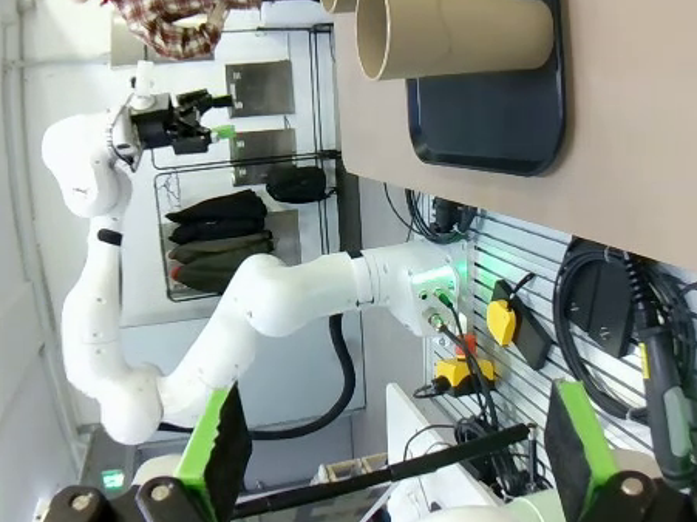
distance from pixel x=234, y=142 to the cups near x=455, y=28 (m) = 3.9
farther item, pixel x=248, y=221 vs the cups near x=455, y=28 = pixel x=248, y=221
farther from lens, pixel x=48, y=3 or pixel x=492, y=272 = pixel x=48, y=3
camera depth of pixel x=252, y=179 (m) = 4.2
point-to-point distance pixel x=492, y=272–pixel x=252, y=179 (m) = 3.5
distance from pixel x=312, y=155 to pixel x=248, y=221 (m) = 0.8
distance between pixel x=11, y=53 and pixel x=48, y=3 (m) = 0.5
